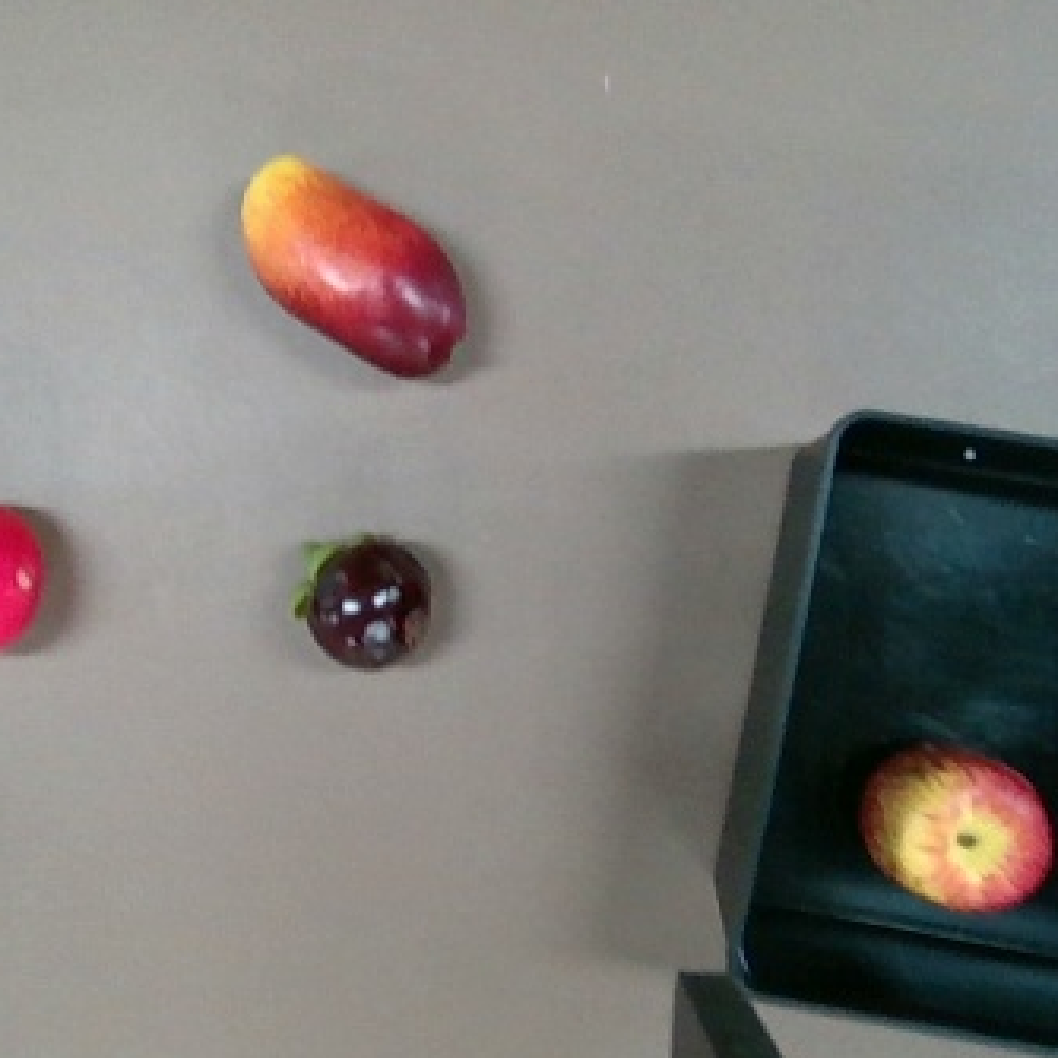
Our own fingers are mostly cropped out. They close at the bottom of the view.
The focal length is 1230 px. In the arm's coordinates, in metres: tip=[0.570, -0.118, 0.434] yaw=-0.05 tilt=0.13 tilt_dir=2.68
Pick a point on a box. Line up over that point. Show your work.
Box: pixel (771, 717)
Spot straight below the gripper: (472, 663)
Gap right in the picture ≈ 0.126 m
Gap up in the picture ≈ -0.014 m
Picture right, in the arm's axes = (cos(yaw), sin(yaw)) = (cos(-0.05), sin(-0.05)) = (0.999, -0.050)
Picture up, in the arm's axes = (-sin(yaw), cos(yaw)) = (0.050, 0.999)
Move = gap right × picture right + gap up × picture up = 0.126 × (0.999, -0.050) + (-0.014) × (0.050, 0.999) = (0.125, -0.020) m
Goal = tip + move = (0.570, -0.118) + (0.125, -0.020) = (0.695, -0.138) m
Distance to move = √(0.125² + (-0.020)²) = 0.127 m
Lined up before the move (within 0.02 m)? 0.127 ≥ 0.02, so no
